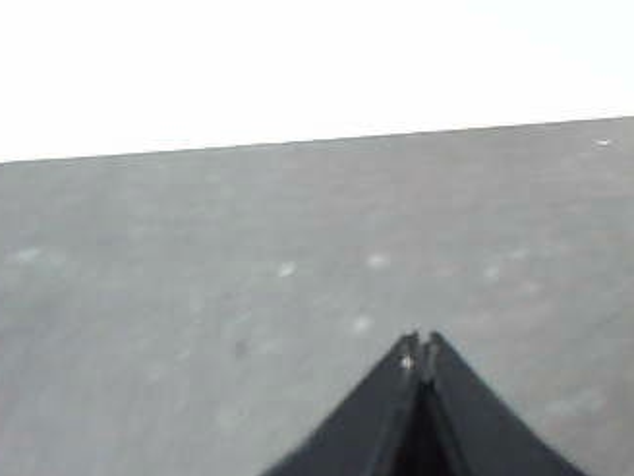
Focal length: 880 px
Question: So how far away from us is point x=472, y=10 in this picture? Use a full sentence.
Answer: The range from the camera to point x=472, y=10 is 0.724 metres.

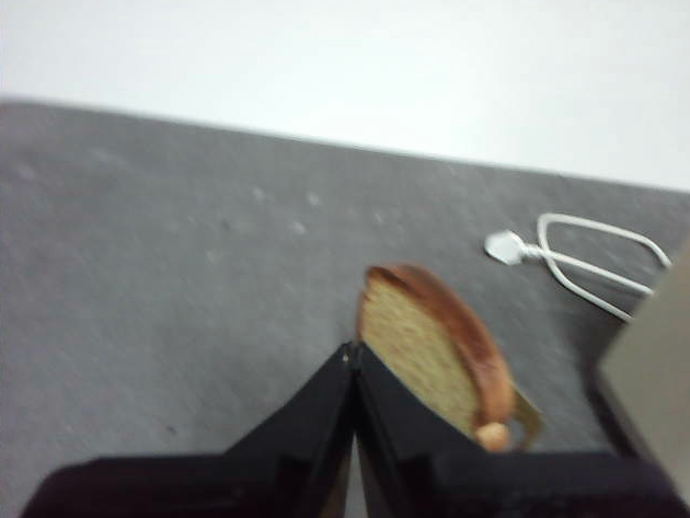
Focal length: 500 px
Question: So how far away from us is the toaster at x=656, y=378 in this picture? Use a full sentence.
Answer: The range from the camera to the toaster at x=656, y=378 is 0.333 metres.

